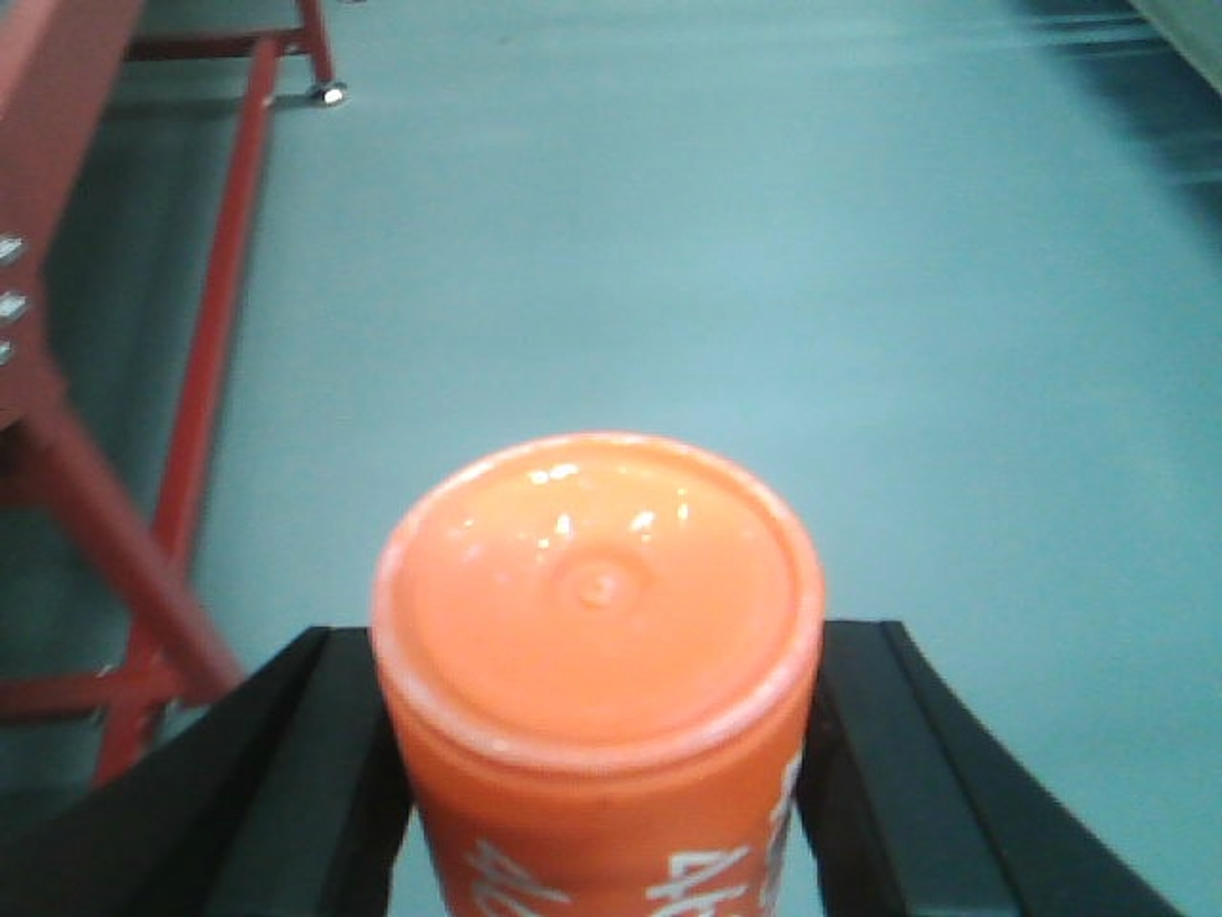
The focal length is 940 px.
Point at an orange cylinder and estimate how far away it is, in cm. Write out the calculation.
Location: (600, 631)
Edge pixels: (377, 674), (816, 674)
Size in pixels = 816 − 377 = 439 px
Physical size ≈ 5.2 cm
Distance from the camera = focal length × physical size / size in pixels = 940 × 5.2 / 439 = 11.1 cm
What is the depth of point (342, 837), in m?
0.101
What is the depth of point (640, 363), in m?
1.565
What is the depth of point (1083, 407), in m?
1.507
